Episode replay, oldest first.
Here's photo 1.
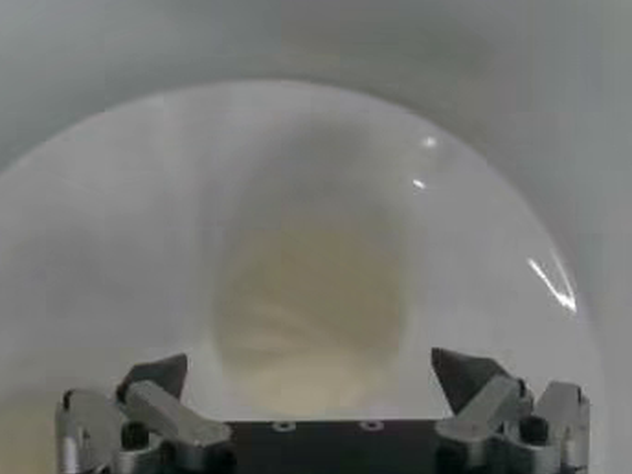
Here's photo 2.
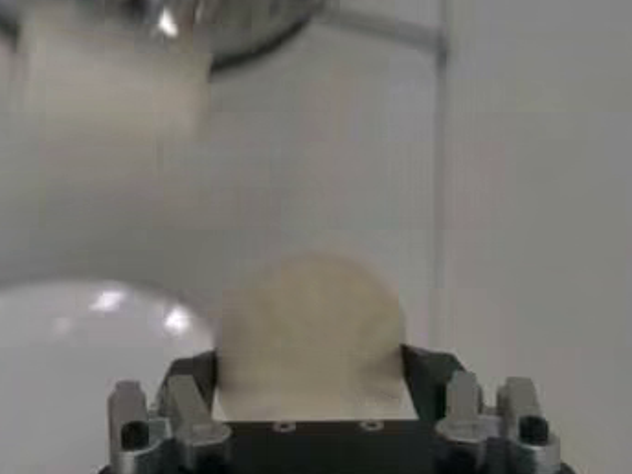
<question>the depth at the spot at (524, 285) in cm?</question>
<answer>61.0</answer>
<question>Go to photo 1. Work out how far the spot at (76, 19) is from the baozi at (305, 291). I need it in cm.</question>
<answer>14.0</answer>
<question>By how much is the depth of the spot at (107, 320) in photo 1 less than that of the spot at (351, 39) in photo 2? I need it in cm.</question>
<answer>31.8</answer>
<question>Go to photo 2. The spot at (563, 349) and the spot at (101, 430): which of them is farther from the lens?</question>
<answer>spot at (563, 349)</answer>
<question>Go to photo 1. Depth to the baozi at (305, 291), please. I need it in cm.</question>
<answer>25.5</answer>
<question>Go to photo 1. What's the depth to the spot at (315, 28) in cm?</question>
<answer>25.3</answer>
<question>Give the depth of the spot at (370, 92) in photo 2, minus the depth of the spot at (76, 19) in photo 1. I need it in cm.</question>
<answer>32.9</answer>
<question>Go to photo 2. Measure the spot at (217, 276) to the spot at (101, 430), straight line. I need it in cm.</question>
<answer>14.1</answer>
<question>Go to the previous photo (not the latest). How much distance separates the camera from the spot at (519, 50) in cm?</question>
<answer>28.3</answer>
